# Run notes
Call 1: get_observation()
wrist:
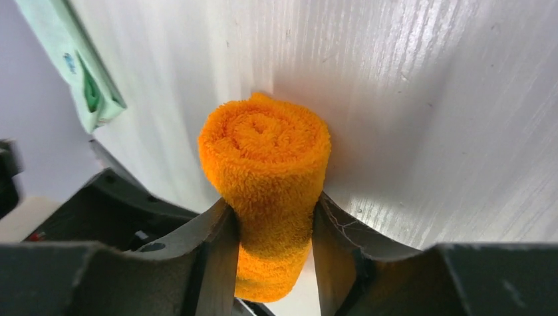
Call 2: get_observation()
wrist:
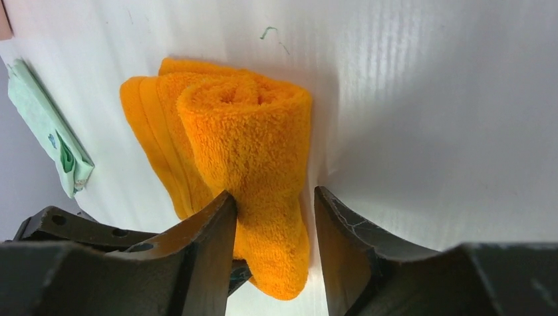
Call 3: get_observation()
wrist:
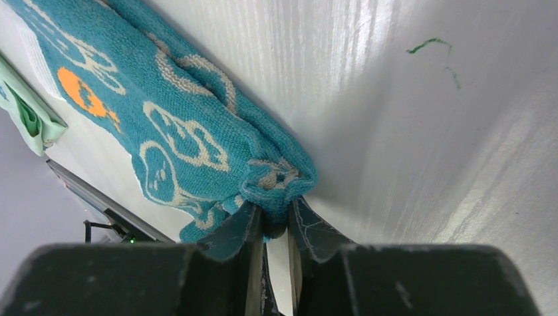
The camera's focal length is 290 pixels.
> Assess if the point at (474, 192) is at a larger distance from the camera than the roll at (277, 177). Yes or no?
no
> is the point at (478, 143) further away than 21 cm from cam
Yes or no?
no
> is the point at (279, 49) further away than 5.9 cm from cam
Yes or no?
yes
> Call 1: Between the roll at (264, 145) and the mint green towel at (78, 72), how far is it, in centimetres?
31.8
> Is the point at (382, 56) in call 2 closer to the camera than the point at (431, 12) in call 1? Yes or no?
no
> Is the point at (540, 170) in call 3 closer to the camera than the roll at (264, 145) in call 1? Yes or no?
yes
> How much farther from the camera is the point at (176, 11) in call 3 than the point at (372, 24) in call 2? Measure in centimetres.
2.0
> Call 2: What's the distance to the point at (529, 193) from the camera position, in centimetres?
9.5
